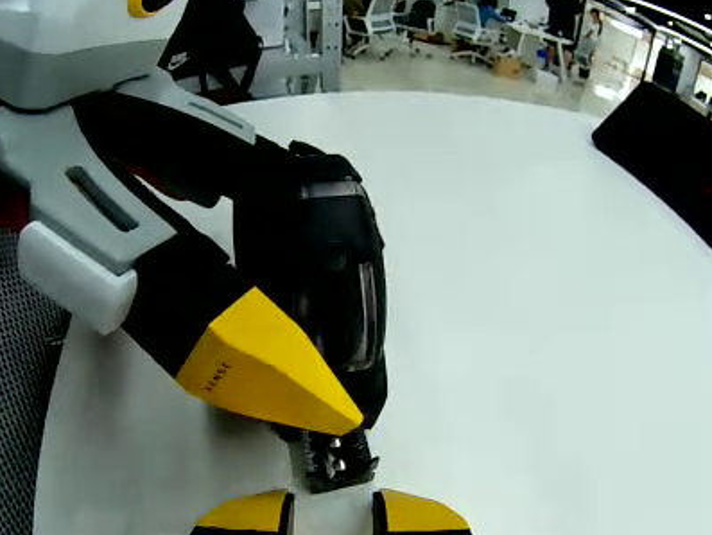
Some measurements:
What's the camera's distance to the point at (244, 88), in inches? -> 34.9
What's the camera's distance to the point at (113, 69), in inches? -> 4.1
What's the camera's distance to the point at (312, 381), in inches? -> 3.9
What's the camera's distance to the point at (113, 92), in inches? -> 4.6
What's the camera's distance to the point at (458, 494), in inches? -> 5.0
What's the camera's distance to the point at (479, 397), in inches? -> 6.3
